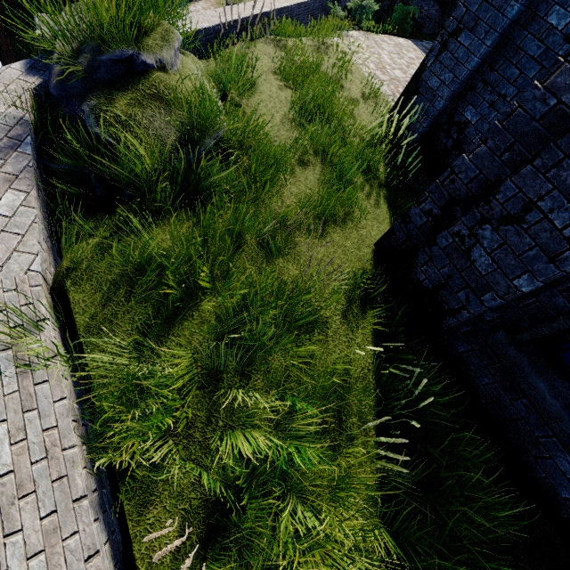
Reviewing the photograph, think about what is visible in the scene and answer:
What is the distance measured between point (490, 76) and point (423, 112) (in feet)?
3.86

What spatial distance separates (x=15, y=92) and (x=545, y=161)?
5749 mm

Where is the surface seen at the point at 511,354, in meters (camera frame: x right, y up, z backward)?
(2.46, -0.75, -3.09)

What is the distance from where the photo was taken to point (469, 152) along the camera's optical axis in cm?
306

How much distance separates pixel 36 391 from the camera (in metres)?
2.31

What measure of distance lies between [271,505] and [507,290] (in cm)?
297

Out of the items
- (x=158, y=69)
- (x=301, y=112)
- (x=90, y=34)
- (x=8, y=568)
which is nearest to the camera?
(x=8, y=568)

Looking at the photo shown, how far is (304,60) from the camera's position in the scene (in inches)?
268

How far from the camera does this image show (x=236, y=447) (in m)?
2.57

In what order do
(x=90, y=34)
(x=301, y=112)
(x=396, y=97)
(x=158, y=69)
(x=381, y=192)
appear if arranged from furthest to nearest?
1. (x=396, y=97)
2. (x=301, y=112)
3. (x=381, y=192)
4. (x=158, y=69)
5. (x=90, y=34)

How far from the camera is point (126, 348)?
9.05 ft

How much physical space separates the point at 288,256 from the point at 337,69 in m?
6.31

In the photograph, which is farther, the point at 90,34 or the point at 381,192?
the point at 381,192

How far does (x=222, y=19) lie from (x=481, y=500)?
1014 centimetres

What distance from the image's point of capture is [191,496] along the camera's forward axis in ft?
7.93

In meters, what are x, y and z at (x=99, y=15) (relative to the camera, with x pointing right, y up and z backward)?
(-2.13, 3.09, -3.27)

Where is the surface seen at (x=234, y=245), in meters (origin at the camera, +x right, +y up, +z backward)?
(-0.64, 0.50, -3.62)

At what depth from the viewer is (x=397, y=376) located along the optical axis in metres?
3.20

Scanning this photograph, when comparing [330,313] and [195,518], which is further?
[330,313]

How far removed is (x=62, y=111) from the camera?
13.0ft

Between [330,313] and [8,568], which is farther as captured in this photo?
[330,313]

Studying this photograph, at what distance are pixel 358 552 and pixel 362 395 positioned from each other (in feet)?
4.31

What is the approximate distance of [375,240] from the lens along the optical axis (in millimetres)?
4535
